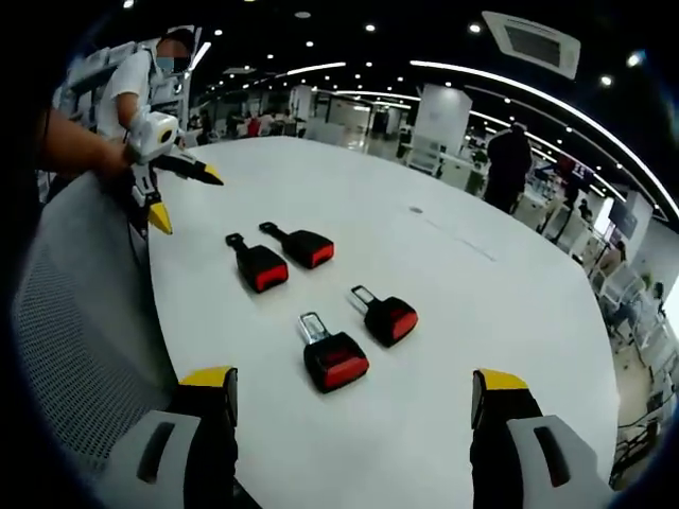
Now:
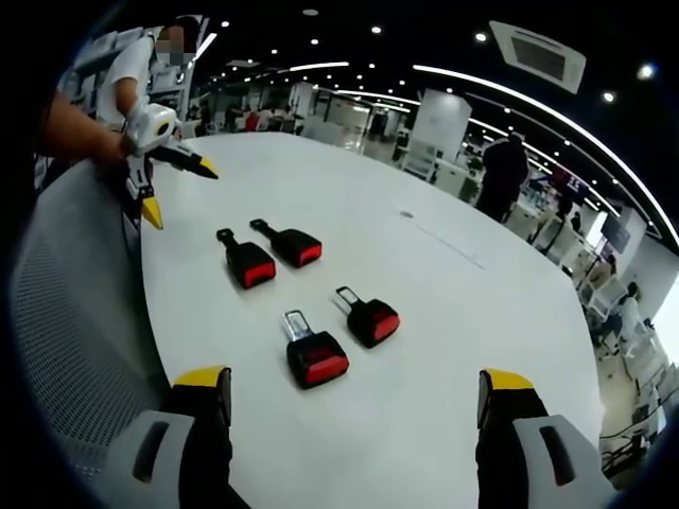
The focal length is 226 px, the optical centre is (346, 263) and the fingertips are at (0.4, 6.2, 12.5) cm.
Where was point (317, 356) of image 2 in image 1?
[336, 358]
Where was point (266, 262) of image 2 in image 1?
[278, 265]
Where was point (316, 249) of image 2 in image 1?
[328, 249]
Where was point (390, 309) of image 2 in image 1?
[408, 306]
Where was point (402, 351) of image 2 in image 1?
[421, 349]
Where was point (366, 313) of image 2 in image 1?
[383, 311]
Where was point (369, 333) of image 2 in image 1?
[388, 332]
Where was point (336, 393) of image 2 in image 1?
[355, 396]
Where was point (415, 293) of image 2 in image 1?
[427, 288]
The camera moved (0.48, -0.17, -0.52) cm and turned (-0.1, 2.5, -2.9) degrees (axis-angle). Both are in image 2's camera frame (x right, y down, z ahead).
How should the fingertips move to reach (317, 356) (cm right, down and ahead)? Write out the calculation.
In image 1: (336, 358)
Lens distortion: small
With the camera's turn undone = (336, 358) rotated by (0.1, -2.5, 2.9) degrees = (321, 357)
Parallax in x = 321 - 317 = 4 px, too small to triangulate
Depth: about 20.1 cm
Right of the camera: about -2.7 cm
Down from the camera: about 8.9 cm
From the fingertips = (right, down, depth) - fingertips = (-2.7, 8.9, 20.1) - (0.4, 6.2, 12.5) = (-3.1, 2.7, 7.6) cm
Between the fingers? no
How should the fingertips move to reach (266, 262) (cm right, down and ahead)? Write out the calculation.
In image 1: (278, 265)
Lens distortion: small
With the camera's turn undone = (278, 265) rotated by (0.1, -2.5, 2.9) degrees = (267, 261)
Parallax in x = 267 - 266 = 1 px, too small to triangulate
Depth: about 28.2 cm
Right of the camera: about -10.4 cm
Down from the camera: about -0.1 cm
From the fingertips = (right, down, depth) - fingertips = (-10.4, -0.1, 28.2) - (0.4, 6.2, 12.5) = (-10.8, -6.3, 15.7) cm
Between the fingers? no
